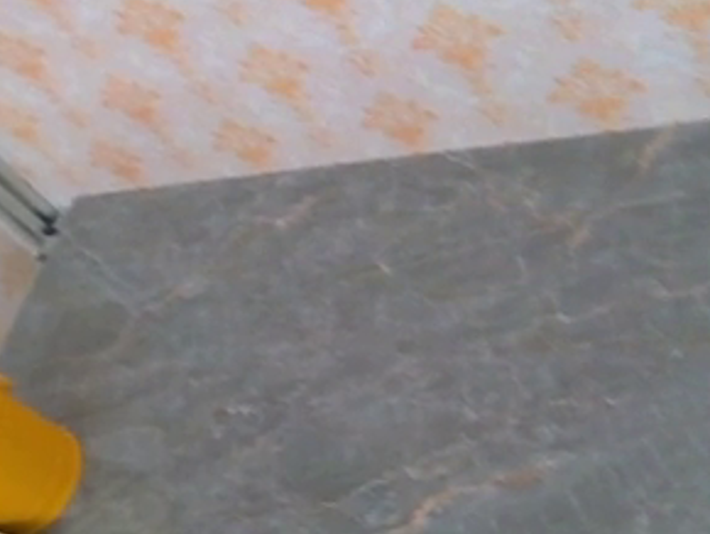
Q1. I want the one farther from the camera, point (434, 510) or point (99, 461).
A1. point (99, 461)

Q2. I want the one farther from the camera, point (390, 135) or point (414, 459).
A2. point (390, 135)

Q3. I want the one farther from the camera, point (476, 177) or point (468, 473).
A3. point (476, 177)

Q4. Between point (468, 473) and point (390, 135), how far is it? Report lengths in inches. Just the number.
A4. 11

Q5. What's the spatial distance between point (414, 459) and point (99, 461)? Report lengths in inches. Just the number.
A5. 10

Q6. Let me know the depth of point (701, 393). Report lengths in inches. Just the number.
A6. 20

